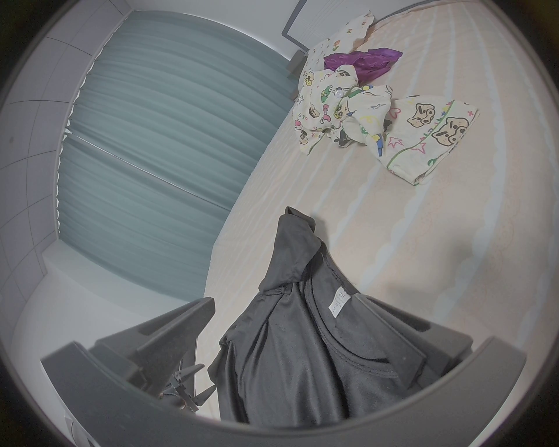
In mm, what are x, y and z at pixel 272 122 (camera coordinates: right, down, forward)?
(-63, -1015, 1333)

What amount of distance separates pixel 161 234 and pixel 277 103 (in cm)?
189.6

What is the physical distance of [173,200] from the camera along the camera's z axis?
4.476 ft

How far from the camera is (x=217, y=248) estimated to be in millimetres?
1072

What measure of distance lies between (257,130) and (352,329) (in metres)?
1.605

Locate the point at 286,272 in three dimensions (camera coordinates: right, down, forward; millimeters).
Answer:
(10, 70, 211)

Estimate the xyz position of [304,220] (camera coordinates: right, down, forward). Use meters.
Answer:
(0.036, -0.005, 0.213)

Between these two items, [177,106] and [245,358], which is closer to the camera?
[245,358]

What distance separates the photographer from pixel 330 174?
273mm

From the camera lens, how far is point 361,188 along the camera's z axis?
0.198m

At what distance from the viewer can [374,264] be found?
0.143 metres

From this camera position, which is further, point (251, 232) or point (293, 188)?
point (251, 232)

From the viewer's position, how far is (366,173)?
199mm

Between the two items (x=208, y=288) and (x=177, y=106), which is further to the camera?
(x=177, y=106)

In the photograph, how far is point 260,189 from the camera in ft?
2.230

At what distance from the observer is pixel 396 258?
0.125 meters

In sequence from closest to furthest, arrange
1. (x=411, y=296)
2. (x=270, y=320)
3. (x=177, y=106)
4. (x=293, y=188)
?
(x=411, y=296) → (x=270, y=320) → (x=293, y=188) → (x=177, y=106)

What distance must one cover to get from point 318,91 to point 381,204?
32.2 cm

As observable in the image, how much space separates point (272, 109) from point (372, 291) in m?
1.672

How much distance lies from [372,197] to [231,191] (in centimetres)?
150.1

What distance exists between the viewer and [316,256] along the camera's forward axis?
20.9cm

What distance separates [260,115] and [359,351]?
1681mm

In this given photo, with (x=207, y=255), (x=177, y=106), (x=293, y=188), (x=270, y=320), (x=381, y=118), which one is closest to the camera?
(x=381, y=118)
